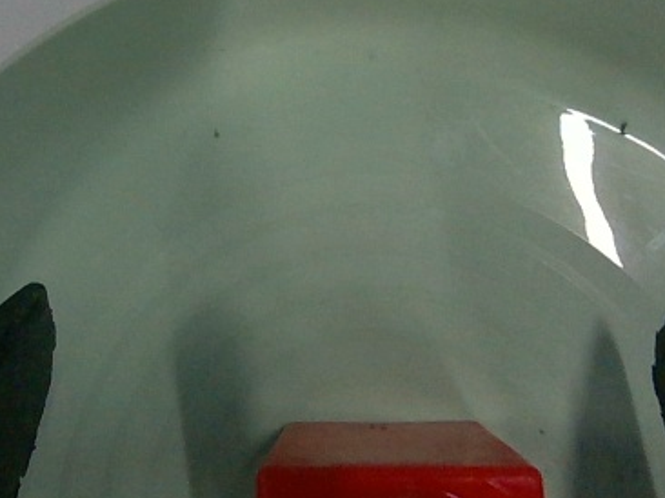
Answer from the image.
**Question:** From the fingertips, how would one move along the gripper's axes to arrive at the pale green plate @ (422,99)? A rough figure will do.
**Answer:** It needs 1 cm right, 1 cm up and 4 cm forward.

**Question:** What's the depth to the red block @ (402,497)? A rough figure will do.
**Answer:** 9 cm from the camera.

